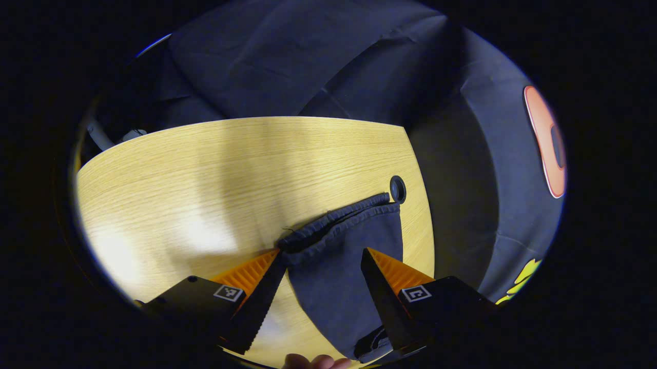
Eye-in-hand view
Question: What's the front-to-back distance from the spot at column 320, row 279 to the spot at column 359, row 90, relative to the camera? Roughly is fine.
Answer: 218mm

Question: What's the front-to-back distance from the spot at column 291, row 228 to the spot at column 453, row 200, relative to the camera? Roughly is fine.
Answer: 137mm

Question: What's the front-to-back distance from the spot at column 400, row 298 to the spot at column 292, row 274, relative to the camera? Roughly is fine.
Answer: 80mm

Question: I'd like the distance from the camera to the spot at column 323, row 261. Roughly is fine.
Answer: 162mm

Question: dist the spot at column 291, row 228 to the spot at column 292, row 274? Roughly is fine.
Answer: 57mm

